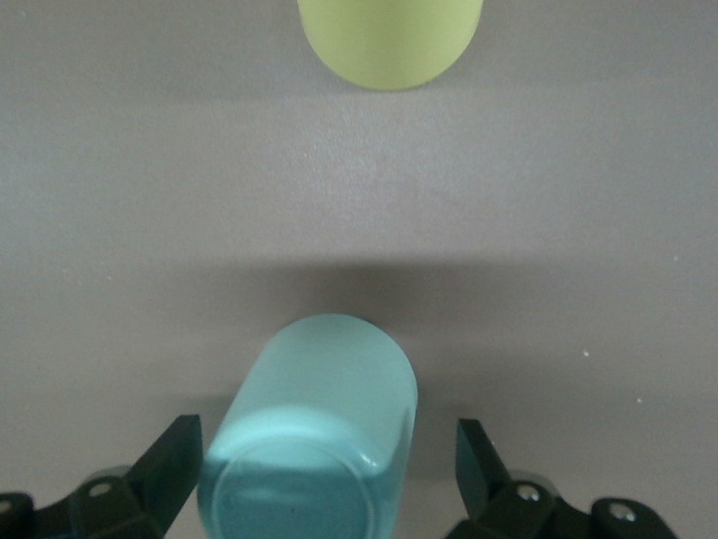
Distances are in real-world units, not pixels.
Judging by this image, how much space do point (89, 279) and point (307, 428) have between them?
0.15m

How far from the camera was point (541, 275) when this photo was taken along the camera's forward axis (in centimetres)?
18.7

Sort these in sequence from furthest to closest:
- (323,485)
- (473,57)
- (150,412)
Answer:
(150,412) > (473,57) > (323,485)

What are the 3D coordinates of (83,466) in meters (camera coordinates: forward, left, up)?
(0.210, 0.136, -0.095)

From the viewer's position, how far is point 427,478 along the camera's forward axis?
0.20m

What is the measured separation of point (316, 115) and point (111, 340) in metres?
0.14

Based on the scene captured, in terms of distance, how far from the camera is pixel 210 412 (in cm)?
20.3

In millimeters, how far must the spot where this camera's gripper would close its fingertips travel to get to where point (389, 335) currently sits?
49

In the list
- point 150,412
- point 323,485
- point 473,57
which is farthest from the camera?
point 150,412

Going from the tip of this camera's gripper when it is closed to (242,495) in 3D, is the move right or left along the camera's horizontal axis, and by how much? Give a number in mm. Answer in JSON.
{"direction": "left", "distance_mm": 20}

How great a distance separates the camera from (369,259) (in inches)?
7.51

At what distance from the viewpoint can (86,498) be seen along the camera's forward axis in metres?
0.10

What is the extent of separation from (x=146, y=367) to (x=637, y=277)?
0.22 m

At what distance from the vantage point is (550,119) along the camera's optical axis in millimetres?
180

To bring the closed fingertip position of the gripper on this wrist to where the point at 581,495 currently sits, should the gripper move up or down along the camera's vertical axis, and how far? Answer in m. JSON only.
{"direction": "down", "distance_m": 0.043}

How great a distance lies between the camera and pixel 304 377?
0.437ft

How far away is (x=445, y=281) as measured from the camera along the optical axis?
0.19m

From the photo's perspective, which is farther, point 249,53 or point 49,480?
point 49,480

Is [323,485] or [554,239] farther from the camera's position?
[554,239]

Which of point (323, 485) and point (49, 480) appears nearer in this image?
point (323, 485)

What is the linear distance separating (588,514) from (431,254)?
11.1cm

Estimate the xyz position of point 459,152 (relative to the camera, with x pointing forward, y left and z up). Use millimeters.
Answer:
(184, -41, 50)

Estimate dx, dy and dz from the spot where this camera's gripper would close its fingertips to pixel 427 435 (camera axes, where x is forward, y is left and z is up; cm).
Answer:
(3.4, -4.1, -1.5)

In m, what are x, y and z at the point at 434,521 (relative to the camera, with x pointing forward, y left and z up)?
(0.202, -0.034, -0.117)

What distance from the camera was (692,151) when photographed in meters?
0.18

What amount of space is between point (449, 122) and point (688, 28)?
0.331ft
